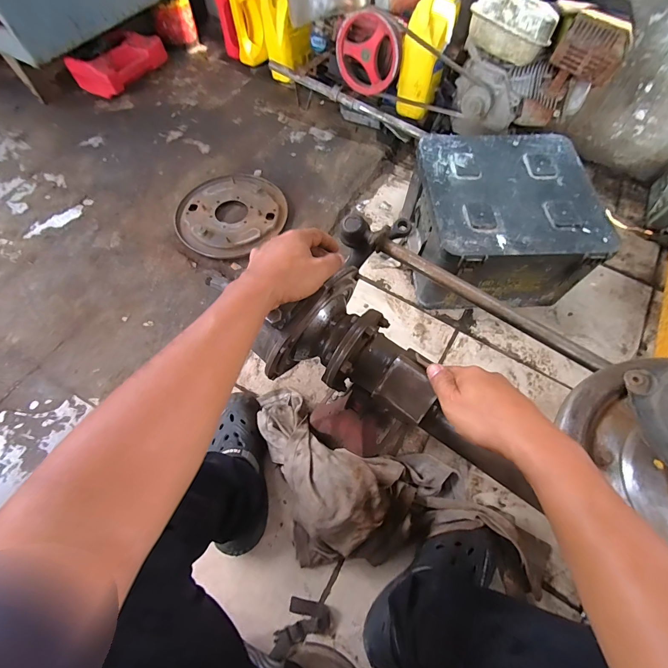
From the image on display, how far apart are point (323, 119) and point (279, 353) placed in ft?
3.27

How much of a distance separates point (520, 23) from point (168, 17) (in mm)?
1047

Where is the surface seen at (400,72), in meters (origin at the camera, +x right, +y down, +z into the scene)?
(0.179, -0.703, 0.892)

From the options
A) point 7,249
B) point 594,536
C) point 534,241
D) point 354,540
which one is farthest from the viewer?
point 7,249

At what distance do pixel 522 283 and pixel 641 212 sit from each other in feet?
1.82

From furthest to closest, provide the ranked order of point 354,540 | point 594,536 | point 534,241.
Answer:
point 534,241
point 354,540
point 594,536

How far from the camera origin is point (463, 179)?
73.7cm

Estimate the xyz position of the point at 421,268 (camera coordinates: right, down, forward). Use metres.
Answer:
(0.128, -0.097, 0.490)

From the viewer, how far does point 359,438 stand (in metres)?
0.61

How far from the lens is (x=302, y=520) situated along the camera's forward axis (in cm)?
59.4

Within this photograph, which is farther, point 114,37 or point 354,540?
point 114,37

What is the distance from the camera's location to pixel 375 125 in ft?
3.46

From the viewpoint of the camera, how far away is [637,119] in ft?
2.99

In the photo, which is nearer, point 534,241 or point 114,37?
point 534,241

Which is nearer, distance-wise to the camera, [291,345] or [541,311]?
[291,345]

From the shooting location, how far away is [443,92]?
2.931 feet

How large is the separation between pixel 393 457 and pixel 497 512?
0.672 ft

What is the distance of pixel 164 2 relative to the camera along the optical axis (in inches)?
40.49

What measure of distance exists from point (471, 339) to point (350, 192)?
21.21 inches

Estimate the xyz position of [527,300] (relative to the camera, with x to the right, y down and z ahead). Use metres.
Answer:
(0.479, -0.084, 0.825)

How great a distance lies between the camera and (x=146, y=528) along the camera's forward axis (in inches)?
8.48

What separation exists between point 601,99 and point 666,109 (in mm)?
153

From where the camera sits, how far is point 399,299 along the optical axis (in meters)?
0.86
